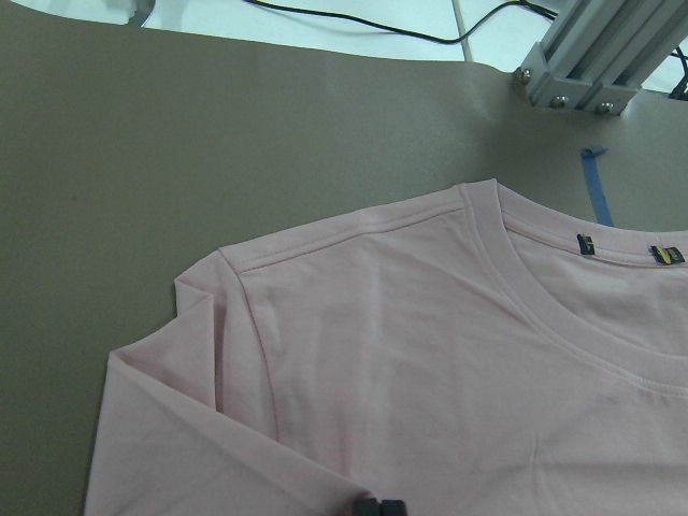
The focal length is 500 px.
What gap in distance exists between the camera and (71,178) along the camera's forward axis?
23.0cm

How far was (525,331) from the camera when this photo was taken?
24.2cm

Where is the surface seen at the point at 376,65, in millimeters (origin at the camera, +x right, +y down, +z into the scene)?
(20, -120, 306)

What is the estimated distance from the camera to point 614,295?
0.263 metres

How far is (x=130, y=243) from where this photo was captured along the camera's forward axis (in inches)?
8.73

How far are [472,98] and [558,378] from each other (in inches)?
6.88

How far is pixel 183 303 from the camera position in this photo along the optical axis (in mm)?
214

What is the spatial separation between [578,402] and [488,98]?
18.7 centimetres

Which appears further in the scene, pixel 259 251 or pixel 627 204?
pixel 627 204

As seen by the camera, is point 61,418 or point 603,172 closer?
point 61,418

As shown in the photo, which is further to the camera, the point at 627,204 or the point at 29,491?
the point at 627,204

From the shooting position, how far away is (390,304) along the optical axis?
23.4cm

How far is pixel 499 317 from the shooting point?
0.243 m

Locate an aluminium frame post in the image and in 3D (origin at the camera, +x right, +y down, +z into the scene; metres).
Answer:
(602,55), at (0.146, -0.116, 0.281)

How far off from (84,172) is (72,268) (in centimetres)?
4.9

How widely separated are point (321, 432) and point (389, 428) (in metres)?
0.028

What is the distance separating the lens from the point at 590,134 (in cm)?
31.7

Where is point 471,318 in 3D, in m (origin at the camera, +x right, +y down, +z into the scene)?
(0.061, 0.028, 0.240)
